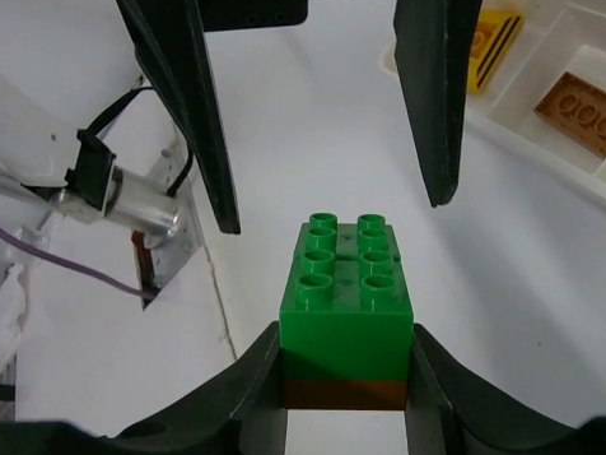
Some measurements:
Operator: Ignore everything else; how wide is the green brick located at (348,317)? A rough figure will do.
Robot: 3 centimeters
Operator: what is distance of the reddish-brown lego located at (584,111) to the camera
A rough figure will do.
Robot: 31 centimeters
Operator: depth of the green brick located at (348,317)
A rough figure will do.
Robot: 12 centimeters
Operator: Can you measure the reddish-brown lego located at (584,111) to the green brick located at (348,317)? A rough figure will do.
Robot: 27 centimeters
